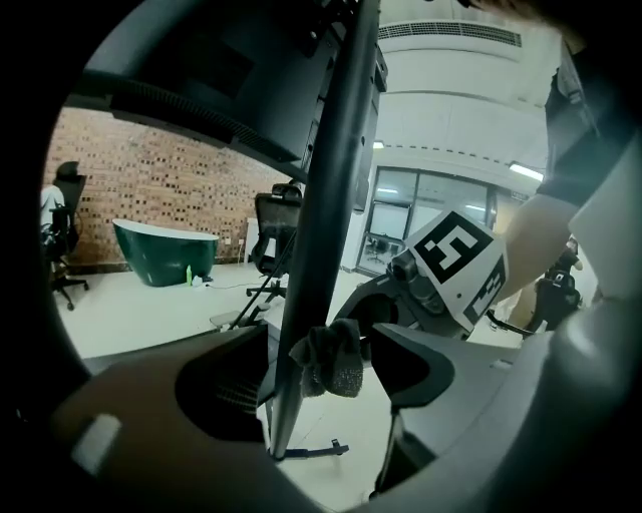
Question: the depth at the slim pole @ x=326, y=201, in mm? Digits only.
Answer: 129

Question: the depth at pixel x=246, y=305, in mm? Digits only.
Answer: 1408

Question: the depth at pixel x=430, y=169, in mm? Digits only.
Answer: 2685

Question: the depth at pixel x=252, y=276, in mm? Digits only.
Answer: 2151

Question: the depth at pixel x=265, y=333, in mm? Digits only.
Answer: 83

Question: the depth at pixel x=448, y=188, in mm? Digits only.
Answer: 2618

